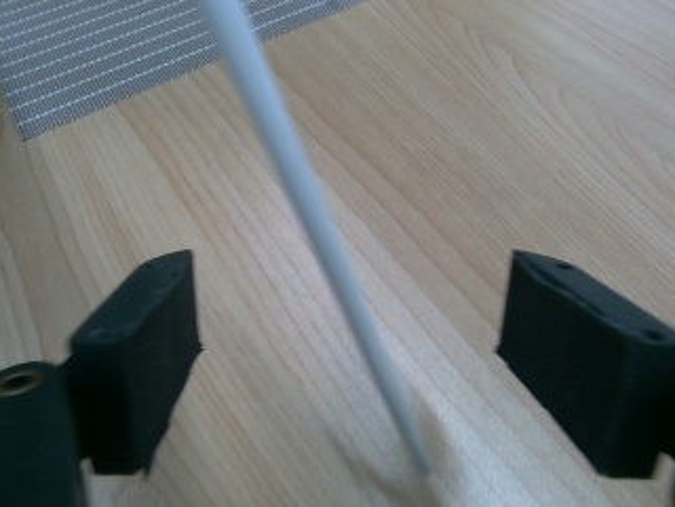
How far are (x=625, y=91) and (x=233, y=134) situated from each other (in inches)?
7.24

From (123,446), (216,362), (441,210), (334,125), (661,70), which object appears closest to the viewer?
(123,446)

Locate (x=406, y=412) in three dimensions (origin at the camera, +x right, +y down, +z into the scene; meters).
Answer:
(0.021, 0.048, 0.140)

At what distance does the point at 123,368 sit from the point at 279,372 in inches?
3.44

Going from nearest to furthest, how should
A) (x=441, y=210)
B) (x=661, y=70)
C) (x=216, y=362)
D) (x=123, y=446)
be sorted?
(x=123, y=446)
(x=216, y=362)
(x=441, y=210)
(x=661, y=70)

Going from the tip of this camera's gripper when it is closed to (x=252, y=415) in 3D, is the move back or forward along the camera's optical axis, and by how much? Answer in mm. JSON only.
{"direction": "forward", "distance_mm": 27}

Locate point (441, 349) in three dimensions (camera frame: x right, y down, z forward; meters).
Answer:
(0.034, 0.031, 0.152)

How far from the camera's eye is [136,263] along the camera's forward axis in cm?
16.7

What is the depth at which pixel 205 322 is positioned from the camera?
0.155 meters

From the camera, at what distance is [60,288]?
16.0cm

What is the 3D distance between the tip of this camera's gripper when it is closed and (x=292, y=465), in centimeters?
6.1

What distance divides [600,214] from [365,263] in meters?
0.094

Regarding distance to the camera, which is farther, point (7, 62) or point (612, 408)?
point (7, 62)

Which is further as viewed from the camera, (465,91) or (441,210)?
(465,91)

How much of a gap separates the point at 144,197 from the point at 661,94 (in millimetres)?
238

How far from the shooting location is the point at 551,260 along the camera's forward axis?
0.308 feet

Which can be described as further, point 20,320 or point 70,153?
point 70,153

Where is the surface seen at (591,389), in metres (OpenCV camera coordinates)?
(0.041, 0.022, 0.076)

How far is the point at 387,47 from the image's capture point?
0.239 meters

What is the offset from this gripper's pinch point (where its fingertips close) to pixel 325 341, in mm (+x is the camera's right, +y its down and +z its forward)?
(-6, 23, 40)

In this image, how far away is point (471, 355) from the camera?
151mm

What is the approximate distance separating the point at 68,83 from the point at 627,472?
0.262 meters

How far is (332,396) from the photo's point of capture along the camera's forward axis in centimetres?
14.3

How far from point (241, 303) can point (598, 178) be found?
0.496 ft

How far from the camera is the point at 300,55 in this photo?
234 millimetres

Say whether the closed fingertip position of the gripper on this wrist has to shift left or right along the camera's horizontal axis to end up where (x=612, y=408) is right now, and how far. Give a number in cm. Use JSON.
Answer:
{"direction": "right", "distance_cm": 4.0}

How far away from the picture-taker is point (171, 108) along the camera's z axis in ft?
0.695
